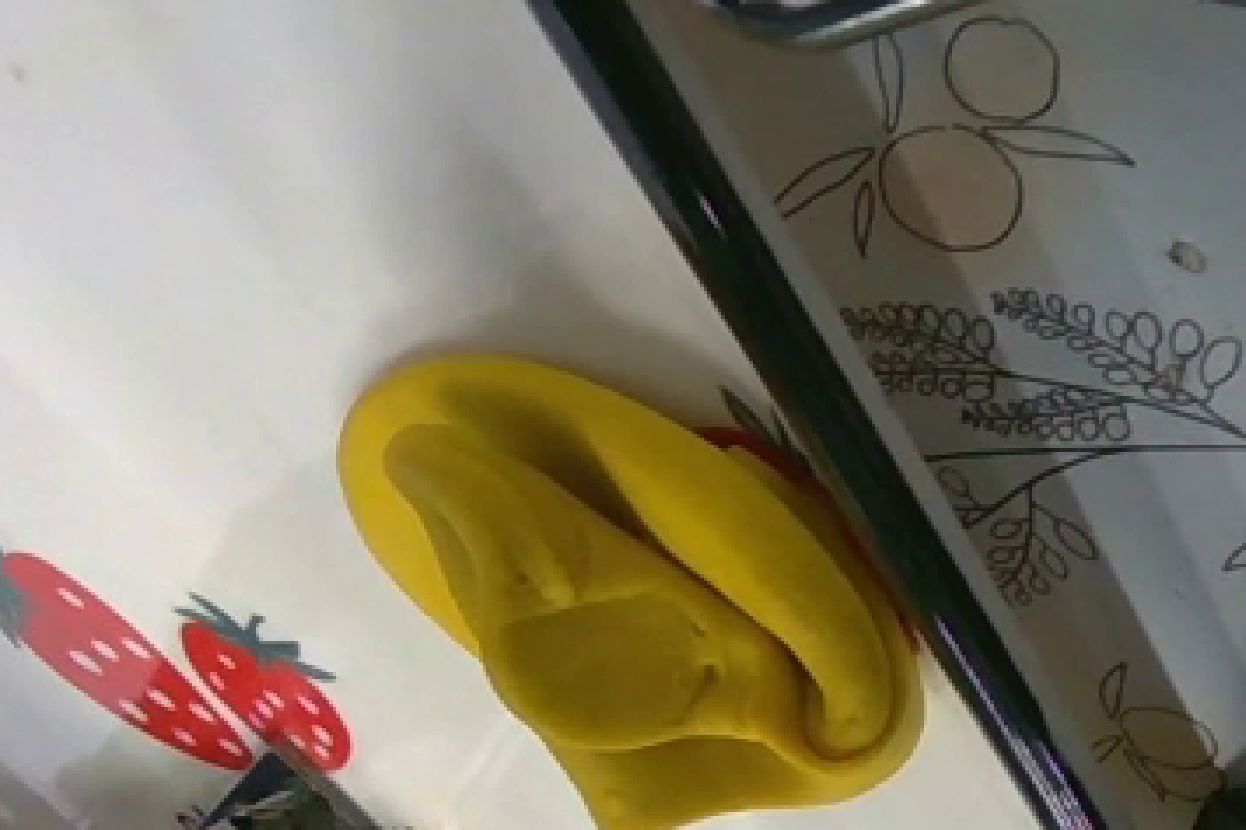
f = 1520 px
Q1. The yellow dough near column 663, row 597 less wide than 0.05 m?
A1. Yes.

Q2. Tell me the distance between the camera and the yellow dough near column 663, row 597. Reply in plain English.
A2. Along the camera's viewing axis, the yellow dough near column 663, row 597 is 0.135 m out.

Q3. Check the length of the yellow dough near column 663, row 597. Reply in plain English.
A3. The true length of the yellow dough near column 663, row 597, not its pixel size, is 0.054 m.

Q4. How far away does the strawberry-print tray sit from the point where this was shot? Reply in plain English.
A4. From where the picture was taken, the strawberry-print tray is about 0.154 m away.

